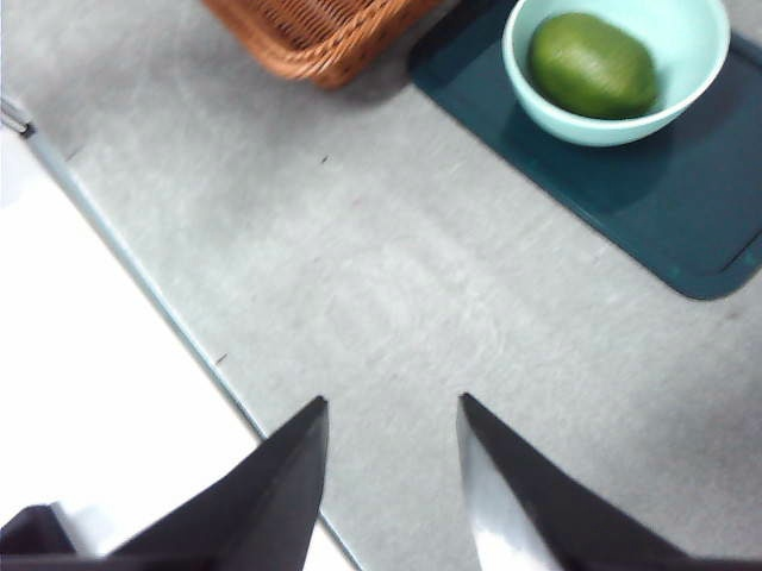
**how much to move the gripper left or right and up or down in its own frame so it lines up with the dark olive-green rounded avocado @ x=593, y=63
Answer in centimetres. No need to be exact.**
Right: 12 cm; up: 8 cm

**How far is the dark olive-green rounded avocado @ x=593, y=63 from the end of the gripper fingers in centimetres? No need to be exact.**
28 cm

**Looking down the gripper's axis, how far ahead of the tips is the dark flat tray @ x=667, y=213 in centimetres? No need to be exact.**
22 cm

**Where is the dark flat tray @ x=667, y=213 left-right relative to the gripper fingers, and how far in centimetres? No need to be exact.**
Right: 17 cm

